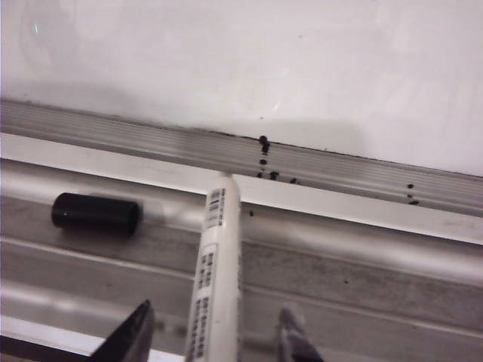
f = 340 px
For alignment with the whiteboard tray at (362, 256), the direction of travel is right.
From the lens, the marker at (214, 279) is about 10.3 cm away.
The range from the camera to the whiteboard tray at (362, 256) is 14.9 cm.
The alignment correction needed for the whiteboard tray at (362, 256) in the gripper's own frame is 5.8 cm right and 2.4 cm down.
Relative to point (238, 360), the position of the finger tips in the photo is higher.
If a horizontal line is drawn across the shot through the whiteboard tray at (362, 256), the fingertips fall below it.
